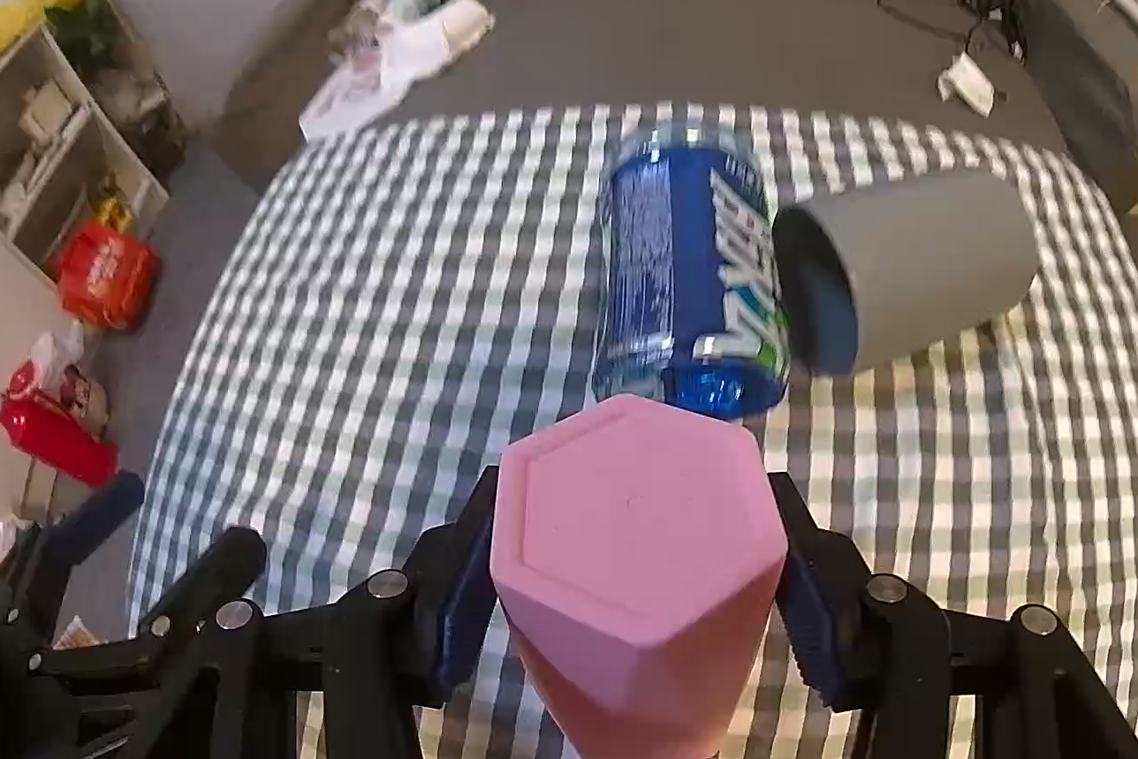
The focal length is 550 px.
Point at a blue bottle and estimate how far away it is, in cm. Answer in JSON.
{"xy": [694, 322], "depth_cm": 16.4}
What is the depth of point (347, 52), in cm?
78.8
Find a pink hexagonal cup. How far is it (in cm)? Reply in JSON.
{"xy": [640, 538], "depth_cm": 8.3}
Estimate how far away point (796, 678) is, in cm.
16.5
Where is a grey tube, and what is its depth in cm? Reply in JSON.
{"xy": [885, 270], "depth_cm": 17.1}
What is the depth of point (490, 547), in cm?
8.6
